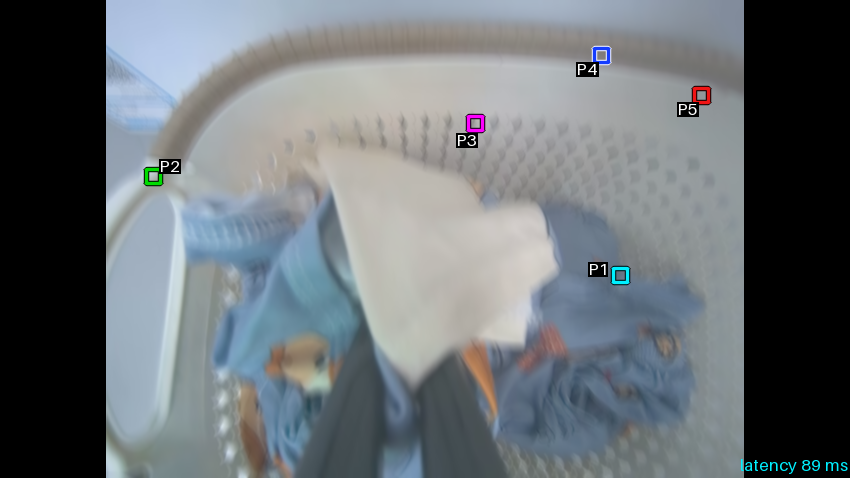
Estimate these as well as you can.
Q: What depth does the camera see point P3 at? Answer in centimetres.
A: About 17.5 cm.
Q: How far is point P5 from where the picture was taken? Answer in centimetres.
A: About 14.5 cm.
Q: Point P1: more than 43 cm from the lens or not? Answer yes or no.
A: No.
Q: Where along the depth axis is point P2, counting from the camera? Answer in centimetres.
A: About 10.0 cm.
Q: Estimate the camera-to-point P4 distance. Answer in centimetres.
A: About 13.9 cm.
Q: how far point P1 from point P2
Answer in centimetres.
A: About 24.8 cm.
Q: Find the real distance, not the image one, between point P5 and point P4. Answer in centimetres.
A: About 5.1 cm.
